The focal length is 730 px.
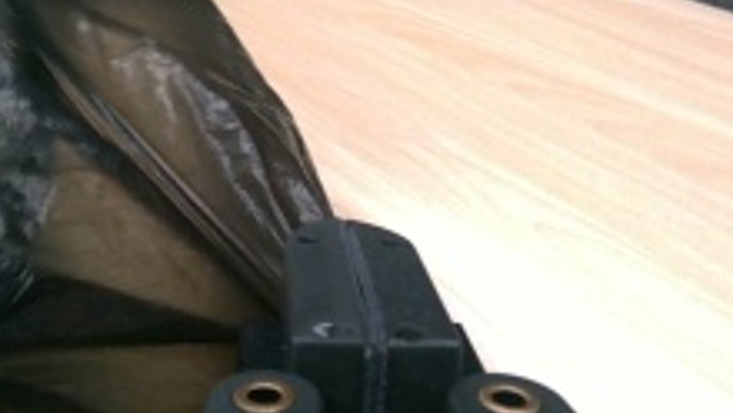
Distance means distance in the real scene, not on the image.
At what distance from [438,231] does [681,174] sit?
10.8cm

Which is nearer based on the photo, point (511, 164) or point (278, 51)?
point (511, 164)

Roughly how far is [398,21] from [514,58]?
3.08 inches

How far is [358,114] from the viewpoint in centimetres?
38.8

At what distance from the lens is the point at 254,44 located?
0.449 metres

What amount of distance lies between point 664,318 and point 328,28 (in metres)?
0.262

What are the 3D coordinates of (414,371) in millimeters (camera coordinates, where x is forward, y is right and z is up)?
(80, 5, -18)

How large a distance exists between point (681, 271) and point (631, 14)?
0.179 metres

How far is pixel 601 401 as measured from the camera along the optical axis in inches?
10.44

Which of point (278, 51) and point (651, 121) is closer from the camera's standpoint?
point (651, 121)

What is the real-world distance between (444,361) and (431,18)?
38.7 centimetres

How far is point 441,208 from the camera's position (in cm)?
33.7

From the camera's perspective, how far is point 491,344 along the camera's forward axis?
0.285 m

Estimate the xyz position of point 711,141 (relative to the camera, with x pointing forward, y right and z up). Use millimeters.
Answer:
(347, 152, 29)

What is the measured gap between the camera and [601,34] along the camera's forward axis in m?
0.411

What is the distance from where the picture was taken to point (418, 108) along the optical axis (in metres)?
0.387

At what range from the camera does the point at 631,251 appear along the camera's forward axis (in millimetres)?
309

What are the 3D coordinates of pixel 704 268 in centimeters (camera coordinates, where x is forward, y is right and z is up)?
(30.0, 13.0, -2.4)

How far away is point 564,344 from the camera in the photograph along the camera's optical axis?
28.2 centimetres

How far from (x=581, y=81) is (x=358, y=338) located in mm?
334
